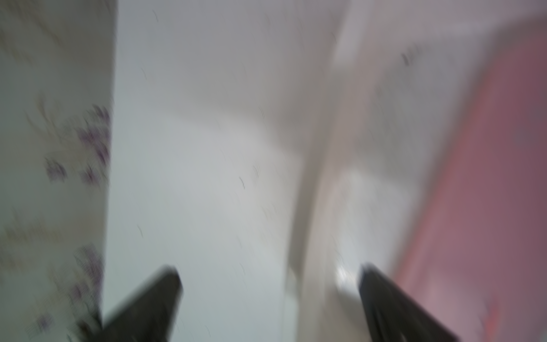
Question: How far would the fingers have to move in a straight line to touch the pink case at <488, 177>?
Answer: 6.1 inches.

